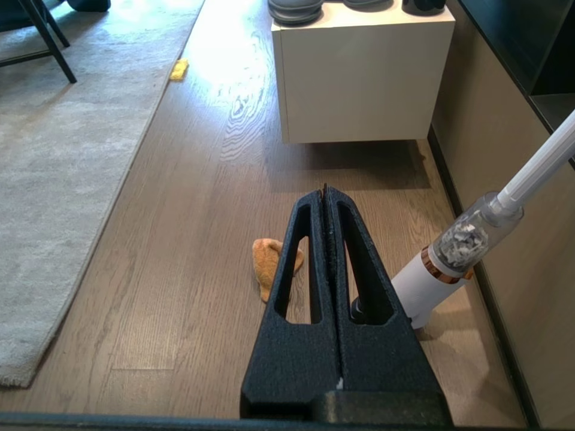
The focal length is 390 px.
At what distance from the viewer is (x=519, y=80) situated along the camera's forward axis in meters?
0.651

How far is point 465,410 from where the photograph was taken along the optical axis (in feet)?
2.185

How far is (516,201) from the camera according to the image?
1.715 feet

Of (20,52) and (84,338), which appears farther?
(20,52)

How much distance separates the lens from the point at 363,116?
95.2cm

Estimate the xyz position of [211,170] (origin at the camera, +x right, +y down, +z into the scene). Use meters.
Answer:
(-0.224, -0.131, 1.126)

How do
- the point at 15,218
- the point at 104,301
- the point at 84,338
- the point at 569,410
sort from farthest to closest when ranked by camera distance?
the point at 15,218 → the point at 104,301 → the point at 84,338 → the point at 569,410

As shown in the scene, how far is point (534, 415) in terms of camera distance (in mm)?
621

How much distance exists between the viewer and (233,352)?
75.6 centimetres

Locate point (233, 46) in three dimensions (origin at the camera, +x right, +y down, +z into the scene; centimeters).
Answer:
(-23.7, -73.5, 167.0)

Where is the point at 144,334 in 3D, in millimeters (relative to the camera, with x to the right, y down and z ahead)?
(-299, 246, 795)

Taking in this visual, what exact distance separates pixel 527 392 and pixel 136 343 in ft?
2.412

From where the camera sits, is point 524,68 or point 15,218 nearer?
point 524,68

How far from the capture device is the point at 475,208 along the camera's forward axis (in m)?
0.568

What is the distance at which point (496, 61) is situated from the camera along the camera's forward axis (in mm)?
733

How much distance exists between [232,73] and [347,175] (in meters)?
0.721

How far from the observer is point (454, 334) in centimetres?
76.0

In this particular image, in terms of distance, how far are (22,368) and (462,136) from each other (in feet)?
3.502

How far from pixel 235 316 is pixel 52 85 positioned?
130.5 centimetres

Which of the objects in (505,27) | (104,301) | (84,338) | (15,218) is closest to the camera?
(505,27)

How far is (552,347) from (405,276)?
0.793 feet

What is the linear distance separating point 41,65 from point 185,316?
57.36 inches

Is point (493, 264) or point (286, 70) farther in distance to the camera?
point (286, 70)
